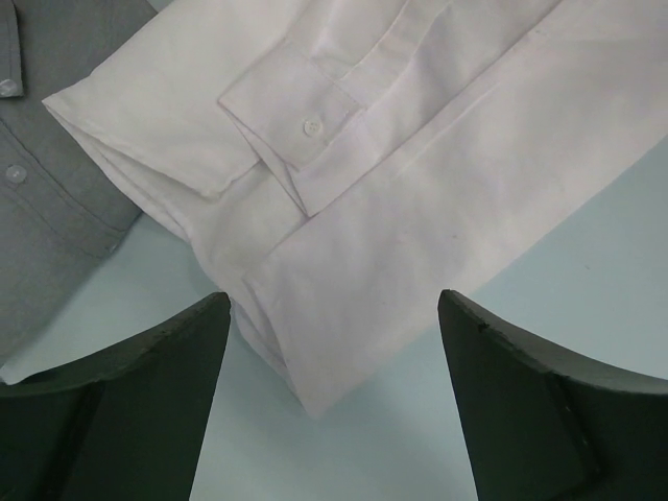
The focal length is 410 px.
**Question:** Which is closer to where the photo was taken from, pixel (255, 436) or pixel (89, 438)?
**Answer:** pixel (89, 438)

**Question:** Is distance camera to the buttoned cuff at (303, 132) smaller than 20 inches? Answer yes or no.
**Answer:** Yes.

**Question:** the depth at pixel (29, 452)? I need it in inches. Roughly is fine. Leave out the unit.
**Answer:** 2

**Question:** Camera-to-pixel (373, 159) range? I need it in inches. Roughly is fine. Leave out the unit.
**Answer:** 9

**Question:** Range to pixel (252, 233)? I need it in inches. Roughly is fine. Leave out the unit.
**Answer:** 10

**Question:** From where this photo was taken, how far away is pixel (381, 39)? I need it in inches. Roughly is fine. Leave out the unit.
**Answer:** 9

**Question:** Depth estimate for pixel (268, 438), please. I need it in inches. Roughly is fine. Leave out the unit.
**Answer:** 11

